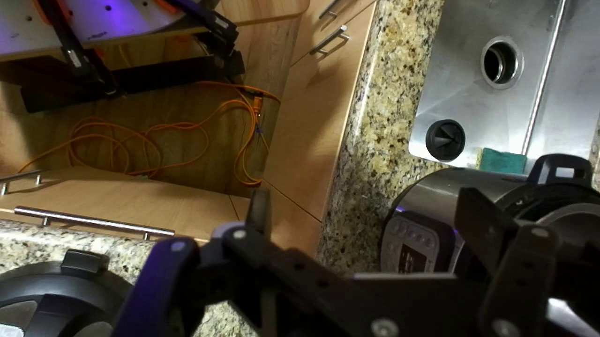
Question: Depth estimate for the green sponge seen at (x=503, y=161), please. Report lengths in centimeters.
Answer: Close to 76.4 centimeters.

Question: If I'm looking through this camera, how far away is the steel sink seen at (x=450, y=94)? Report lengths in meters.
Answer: Maybe 0.738 meters.

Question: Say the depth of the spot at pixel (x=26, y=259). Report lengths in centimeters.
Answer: Around 38.3 centimeters.

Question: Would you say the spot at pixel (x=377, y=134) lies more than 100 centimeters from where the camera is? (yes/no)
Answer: no

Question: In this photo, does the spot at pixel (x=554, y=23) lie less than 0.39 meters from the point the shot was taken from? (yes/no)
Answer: no

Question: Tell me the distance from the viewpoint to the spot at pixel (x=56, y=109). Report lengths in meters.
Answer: Maybe 1.041 meters.

